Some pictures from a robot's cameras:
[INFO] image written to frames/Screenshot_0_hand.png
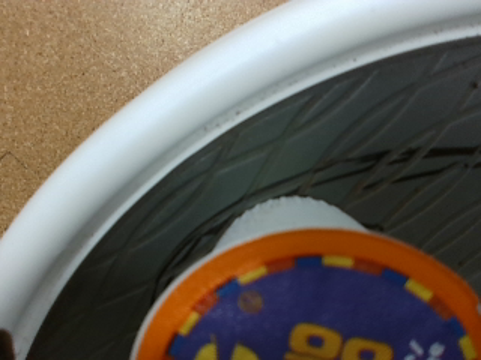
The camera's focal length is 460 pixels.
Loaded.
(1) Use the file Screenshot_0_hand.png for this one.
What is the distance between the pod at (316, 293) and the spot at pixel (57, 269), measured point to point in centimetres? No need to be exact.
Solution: 7 centimeters
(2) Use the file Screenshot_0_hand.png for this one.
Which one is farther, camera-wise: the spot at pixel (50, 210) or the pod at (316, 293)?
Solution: the spot at pixel (50, 210)
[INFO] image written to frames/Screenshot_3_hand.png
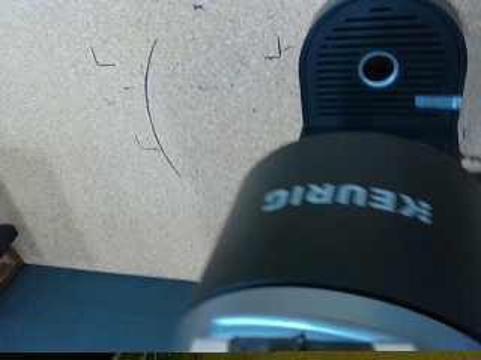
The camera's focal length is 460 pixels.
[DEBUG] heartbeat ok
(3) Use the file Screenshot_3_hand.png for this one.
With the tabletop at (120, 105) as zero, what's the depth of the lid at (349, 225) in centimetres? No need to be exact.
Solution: -32 centimeters
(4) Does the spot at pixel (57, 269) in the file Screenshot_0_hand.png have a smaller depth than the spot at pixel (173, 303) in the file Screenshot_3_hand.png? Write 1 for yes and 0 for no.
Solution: 1
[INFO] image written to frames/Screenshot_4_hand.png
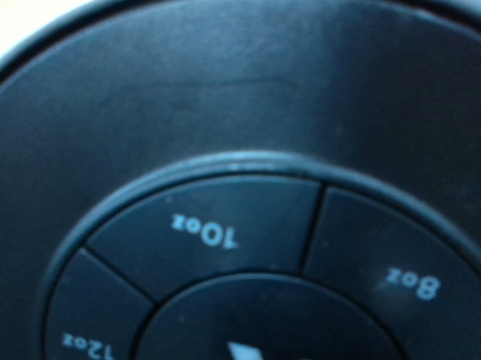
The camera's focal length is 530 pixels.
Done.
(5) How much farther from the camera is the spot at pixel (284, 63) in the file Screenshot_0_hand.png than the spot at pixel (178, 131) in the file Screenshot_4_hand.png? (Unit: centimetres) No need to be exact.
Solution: 2 centimeters
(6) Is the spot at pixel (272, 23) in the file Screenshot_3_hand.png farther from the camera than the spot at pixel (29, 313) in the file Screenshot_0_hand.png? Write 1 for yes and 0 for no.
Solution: 1
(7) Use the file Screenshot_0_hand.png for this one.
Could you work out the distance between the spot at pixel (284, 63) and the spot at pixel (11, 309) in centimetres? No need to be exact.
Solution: 8 centimeters
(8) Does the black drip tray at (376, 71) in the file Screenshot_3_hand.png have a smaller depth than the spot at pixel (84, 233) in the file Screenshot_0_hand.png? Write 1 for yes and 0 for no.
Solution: 0
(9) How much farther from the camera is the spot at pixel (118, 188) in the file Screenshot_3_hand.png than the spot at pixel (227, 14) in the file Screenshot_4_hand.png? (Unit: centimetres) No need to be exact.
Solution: 50 centimeters
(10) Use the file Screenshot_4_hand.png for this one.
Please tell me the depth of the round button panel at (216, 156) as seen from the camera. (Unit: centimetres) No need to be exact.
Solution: 6 centimeters
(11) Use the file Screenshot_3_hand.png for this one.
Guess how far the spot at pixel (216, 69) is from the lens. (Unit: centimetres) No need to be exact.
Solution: 41 centimeters
